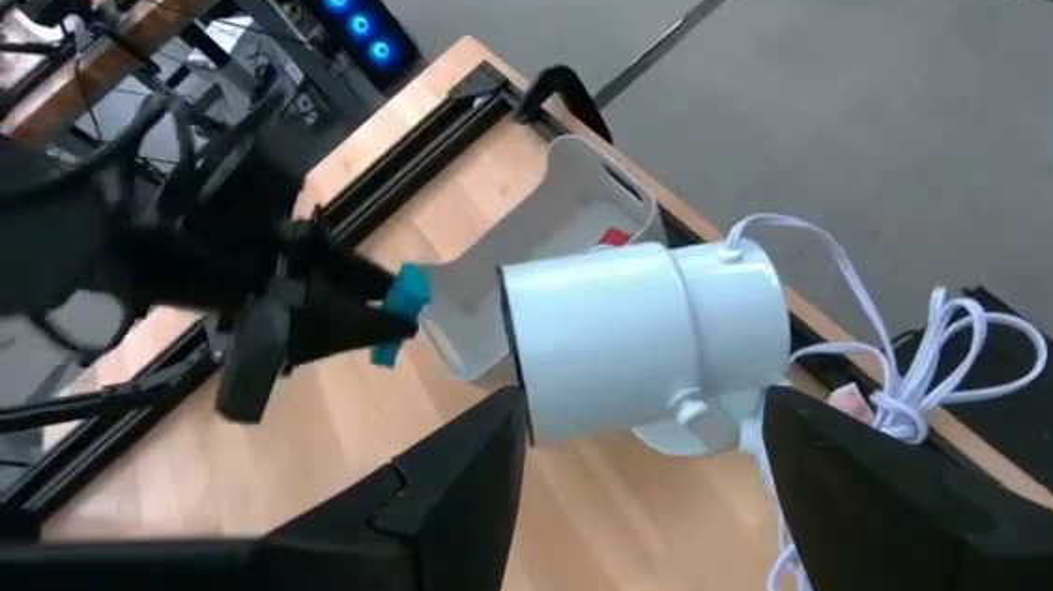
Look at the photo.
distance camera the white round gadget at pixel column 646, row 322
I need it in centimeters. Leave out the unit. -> 31.2
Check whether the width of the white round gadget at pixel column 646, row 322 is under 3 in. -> No
